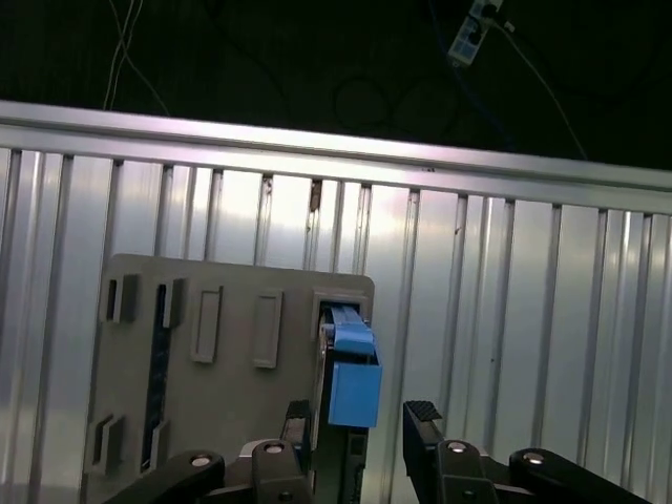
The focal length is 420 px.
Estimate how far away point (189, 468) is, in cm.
10.5
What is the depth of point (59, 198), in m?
0.330
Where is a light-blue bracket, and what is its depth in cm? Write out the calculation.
Position in the image: (358, 370)
Opposite edges: (333, 366), (381, 366)
Size in pixels = 381 - 333 = 48 px
True size ≈ 2.1 cm
Depth = focal length × true size / size in pixels = 420 × 2.1 / 48 = 18.4 cm
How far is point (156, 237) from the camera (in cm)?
33.2
